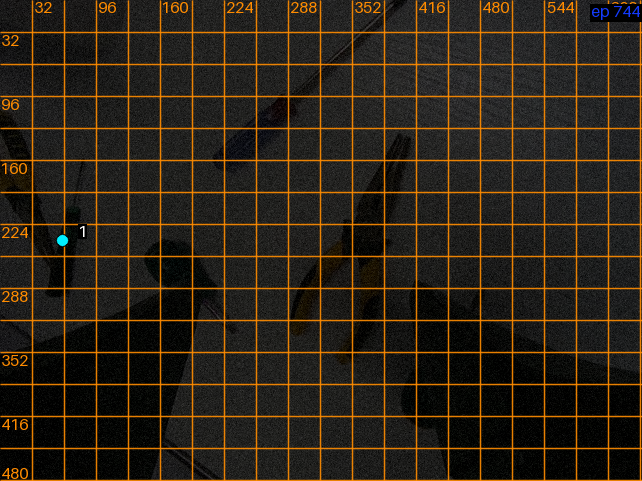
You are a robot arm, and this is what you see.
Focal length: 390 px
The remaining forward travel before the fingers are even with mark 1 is 16.2 centimeters.
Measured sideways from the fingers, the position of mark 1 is 24.8 centimeters left.
